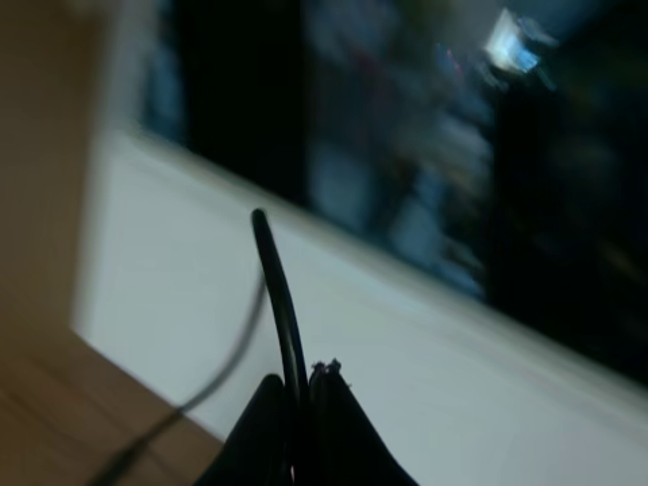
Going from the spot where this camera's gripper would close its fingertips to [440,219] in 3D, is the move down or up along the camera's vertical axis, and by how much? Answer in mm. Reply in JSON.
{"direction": "up", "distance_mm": 60}

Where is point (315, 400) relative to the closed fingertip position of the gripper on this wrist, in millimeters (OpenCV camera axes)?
(4, -5, -14)

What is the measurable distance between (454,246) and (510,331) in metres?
0.111

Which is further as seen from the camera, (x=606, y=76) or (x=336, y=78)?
(x=336, y=78)

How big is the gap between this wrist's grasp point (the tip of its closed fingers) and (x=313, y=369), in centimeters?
47.9

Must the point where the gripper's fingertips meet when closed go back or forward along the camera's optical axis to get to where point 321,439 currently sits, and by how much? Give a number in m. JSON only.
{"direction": "back", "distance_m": 0.029}

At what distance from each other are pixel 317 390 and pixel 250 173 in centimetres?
49.2

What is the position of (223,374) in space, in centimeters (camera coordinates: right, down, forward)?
(-14.4, 18.8, 62.0)

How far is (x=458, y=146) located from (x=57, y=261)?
1.832 ft

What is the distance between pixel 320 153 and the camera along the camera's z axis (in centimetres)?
51.3

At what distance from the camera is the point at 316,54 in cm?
47.9

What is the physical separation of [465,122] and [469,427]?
1.102 ft

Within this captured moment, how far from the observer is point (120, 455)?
1.922 feet

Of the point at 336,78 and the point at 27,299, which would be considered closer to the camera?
the point at 336,78

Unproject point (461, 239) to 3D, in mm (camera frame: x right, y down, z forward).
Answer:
(150, -4, 488)

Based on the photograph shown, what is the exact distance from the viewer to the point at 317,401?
0.079 meters

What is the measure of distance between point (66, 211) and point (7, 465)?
1.083 feet

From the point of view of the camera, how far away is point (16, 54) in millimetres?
439

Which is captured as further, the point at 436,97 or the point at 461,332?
the point at 461,332

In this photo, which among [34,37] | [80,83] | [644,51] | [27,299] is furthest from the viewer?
[27,299]

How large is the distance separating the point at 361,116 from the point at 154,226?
31.2cm

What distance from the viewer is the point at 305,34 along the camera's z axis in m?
0.477

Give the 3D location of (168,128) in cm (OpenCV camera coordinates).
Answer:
(-20.7, -15.2, 57.4)

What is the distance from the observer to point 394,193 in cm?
49.7

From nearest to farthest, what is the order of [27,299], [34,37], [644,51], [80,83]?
[644,51]
[34,37]
[80,83]
[27,299]

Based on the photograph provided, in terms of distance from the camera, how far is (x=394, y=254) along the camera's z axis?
0.519 meters

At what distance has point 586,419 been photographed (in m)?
0.454
